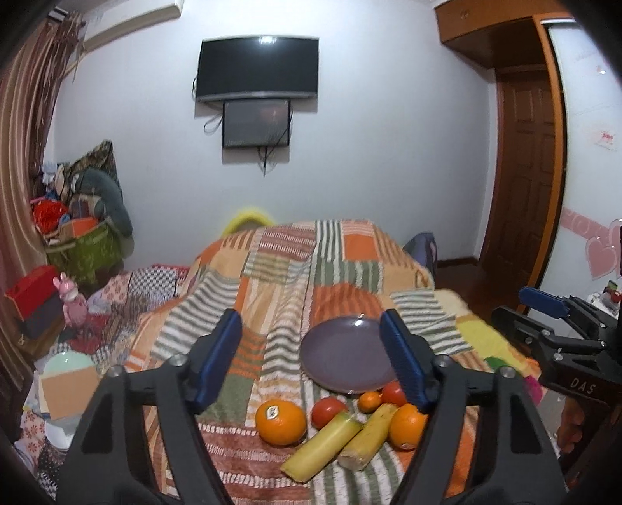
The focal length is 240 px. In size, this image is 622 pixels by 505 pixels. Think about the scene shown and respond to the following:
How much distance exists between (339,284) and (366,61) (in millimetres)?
1505

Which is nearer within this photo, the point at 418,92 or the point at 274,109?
the point at 274,109

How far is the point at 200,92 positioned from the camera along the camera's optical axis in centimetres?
104.2

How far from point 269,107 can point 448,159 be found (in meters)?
1.40

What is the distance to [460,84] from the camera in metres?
1.35

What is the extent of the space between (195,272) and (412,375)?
770 millimetres

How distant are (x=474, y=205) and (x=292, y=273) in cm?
201.0

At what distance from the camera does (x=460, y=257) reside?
2.01 m

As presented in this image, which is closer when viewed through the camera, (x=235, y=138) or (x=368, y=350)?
(x=368, y=350)

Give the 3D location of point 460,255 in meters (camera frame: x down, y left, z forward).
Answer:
(0.041, -1.430, 1.995)

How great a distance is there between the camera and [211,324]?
0.44 metres

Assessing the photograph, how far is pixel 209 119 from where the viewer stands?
3.852ft

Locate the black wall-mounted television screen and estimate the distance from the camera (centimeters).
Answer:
(259, 66), 105.5 centimeters

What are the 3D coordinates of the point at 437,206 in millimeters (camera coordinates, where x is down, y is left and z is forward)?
(-362, -1011, 1724)

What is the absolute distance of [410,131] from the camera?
144.8cm

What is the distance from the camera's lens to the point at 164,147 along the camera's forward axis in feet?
3.83

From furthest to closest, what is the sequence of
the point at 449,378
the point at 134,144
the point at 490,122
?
the point at 490,122 → the point at 134,144 → the point at 449,378

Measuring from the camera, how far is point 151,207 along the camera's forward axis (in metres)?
1.28
